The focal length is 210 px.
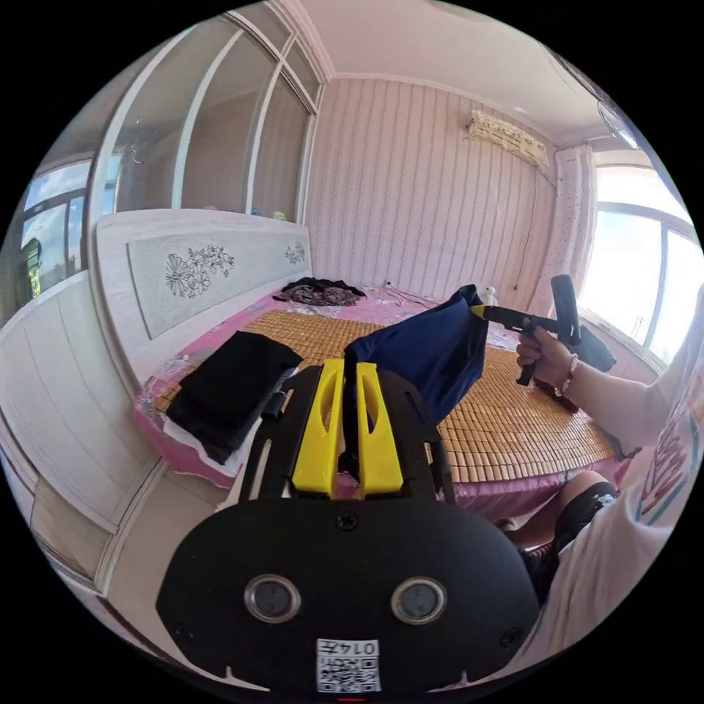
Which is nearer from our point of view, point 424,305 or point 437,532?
point 437,532

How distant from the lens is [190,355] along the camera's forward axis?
1.945ft

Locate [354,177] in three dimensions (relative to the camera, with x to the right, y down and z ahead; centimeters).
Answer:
(0.6, -166.8, 145.6)

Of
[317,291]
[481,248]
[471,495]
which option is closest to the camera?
[471,495]

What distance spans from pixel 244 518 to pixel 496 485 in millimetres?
510

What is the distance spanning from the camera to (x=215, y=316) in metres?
0.780

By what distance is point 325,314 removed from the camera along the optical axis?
1061 mm

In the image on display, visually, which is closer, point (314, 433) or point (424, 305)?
point (314, 433)

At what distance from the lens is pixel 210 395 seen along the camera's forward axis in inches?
14.69

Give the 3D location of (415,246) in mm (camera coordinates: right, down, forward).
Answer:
(584, -1072, 1738)

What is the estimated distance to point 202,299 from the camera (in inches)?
26.84

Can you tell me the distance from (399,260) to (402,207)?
1.682 feet

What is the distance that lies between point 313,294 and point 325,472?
1.286 metres

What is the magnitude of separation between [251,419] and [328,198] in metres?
2.017

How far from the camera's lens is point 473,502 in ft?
1.115

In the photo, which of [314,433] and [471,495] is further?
[471,495]

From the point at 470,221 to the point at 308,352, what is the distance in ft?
6.514

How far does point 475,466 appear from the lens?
375 millimetres

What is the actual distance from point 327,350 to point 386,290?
128.5 cm

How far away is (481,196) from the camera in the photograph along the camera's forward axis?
4.485ft

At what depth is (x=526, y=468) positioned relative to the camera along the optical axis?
0.359 m

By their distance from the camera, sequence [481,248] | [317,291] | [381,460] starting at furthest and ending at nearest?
[481,248] > [317,291] > [381,460]

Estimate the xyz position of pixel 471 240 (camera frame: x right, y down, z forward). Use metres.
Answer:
(1.137, -1.146, 1.618)
